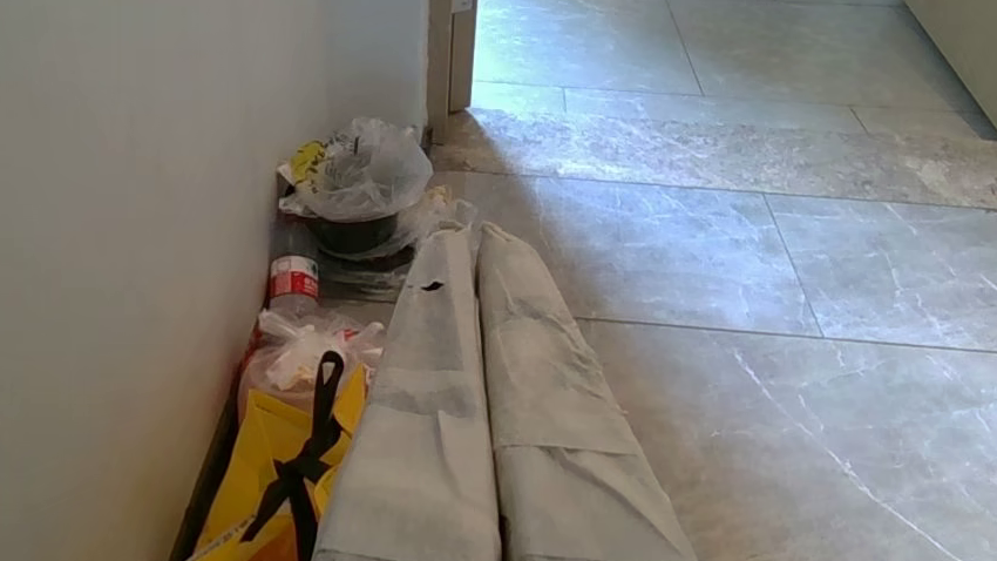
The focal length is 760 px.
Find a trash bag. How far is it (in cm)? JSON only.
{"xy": [359, 174], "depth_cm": 105.5}
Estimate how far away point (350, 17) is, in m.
1.25
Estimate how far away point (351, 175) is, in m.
1.05
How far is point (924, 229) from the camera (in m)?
1.30
